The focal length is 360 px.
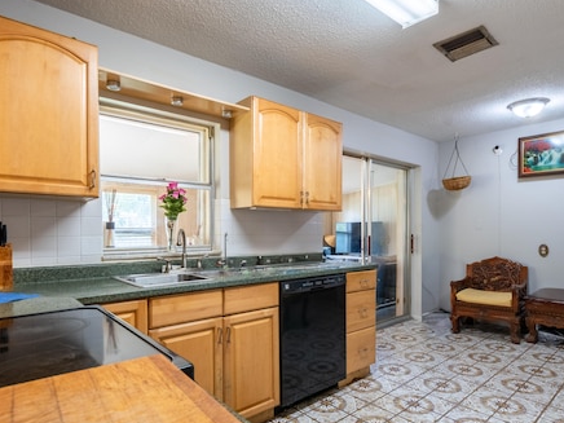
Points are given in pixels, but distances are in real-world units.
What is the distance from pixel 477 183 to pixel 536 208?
2.44 ft

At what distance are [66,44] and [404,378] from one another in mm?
3010

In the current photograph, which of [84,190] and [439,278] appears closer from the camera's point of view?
[84,190]

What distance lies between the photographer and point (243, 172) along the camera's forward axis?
2.66m

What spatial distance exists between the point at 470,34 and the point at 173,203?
2.18m

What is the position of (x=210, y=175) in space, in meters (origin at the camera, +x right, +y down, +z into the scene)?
(-0.54, -0.27, 2.80)

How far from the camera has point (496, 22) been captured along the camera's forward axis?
2.09 metres

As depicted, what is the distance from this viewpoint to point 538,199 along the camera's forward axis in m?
3.91

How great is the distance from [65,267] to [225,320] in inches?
37.6

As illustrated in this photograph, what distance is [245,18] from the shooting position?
84.7 inches

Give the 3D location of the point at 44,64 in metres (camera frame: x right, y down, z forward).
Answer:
(-1.10, -0.68, 1.80)

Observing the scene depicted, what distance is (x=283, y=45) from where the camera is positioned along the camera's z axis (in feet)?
7.99

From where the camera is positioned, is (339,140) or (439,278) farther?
(439,278)

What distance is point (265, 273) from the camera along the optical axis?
229cm

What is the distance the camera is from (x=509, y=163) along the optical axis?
418 centimetres

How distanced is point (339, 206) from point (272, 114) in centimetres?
96

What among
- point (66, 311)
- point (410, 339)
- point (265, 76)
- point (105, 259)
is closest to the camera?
point (66, 311)

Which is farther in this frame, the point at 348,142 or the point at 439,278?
the point at 439,278

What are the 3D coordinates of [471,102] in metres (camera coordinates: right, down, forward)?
(1.84, -1.05, 3.38)

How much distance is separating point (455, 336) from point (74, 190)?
12.2 feet

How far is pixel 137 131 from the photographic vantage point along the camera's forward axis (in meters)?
2.55

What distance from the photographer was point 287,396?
86.6 inches

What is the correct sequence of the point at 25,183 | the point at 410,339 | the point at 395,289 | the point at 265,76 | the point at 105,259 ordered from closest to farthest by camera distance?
1. the point at 25,183
2. the point at 105,259
3. the point at 265,76
4. the point at 410,339
5. the point at 395,289
